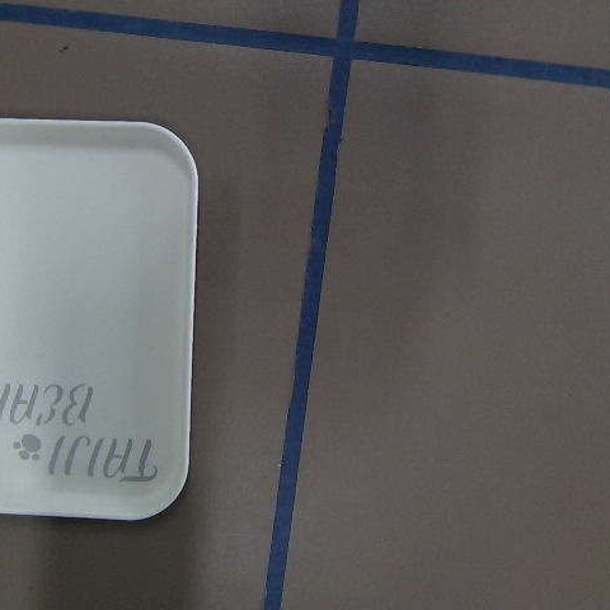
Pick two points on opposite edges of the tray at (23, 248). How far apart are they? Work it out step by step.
Real size: about 22.6 cm
Edge pixels: (15, 512), (26, 119)
Apparent size = sqrt((26 - 15)^2 + (512 - 119)^2) = 393 px
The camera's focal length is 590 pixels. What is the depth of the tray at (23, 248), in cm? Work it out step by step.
Depth = focal length * real size / apparent size = 590 * 22.6 / 393 = 33.9 cm
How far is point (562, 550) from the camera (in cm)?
33.8
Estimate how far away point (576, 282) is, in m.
0.334
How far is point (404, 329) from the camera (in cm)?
33.7
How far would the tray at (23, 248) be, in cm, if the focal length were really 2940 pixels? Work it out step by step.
Depth = focal length * real size / apparent size = 2940 * 22.6 / 393 = 169.1 cm
